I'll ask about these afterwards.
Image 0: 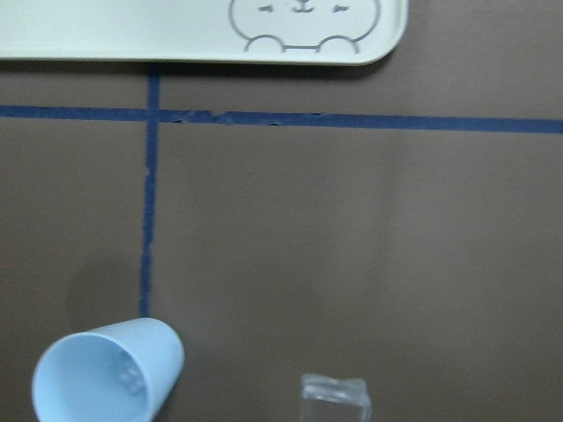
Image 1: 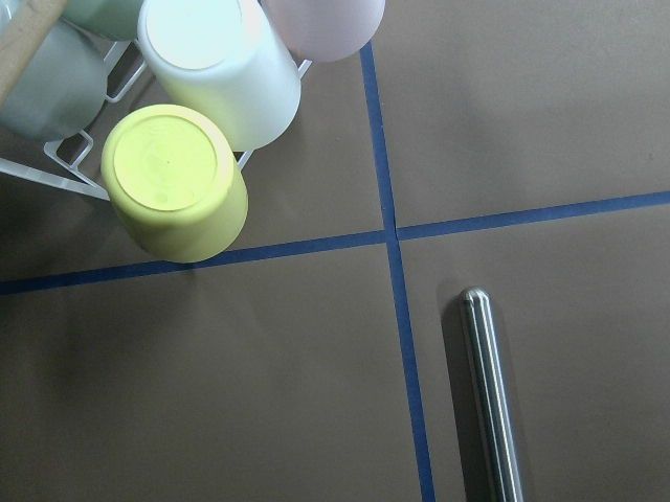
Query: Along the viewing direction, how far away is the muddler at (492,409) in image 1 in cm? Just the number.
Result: 34.8
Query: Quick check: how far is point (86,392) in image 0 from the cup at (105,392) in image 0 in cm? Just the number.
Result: 1.6
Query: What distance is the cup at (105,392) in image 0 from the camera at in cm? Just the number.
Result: 33.0
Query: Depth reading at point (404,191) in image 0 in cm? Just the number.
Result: 32.1
